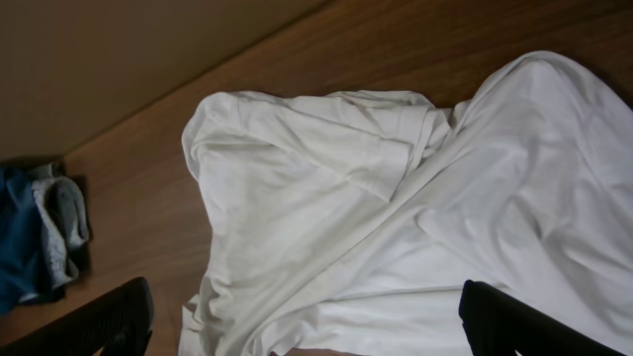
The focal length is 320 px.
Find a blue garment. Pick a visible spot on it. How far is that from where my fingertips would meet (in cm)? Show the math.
Where the fingertips would meet: pixel (312, 294), depth ≈ 9.5 cm
Blue garment: pixel (23, 267), depth ≈ 54.2 cm
Forward = object depth - fingertip depth = 54.2 - 9.5 = 44.7 cm
Right of the fingertips ≈ -49.5 cm
Down from the fingertips ≈ 12.0 cm
Total distance = √(forward² + right² + down²) = √(44.7² + (-49.5)² + 12.0²) = 67.8 cm
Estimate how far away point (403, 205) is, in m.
0.307
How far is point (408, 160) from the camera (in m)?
0.290
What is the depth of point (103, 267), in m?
0.547
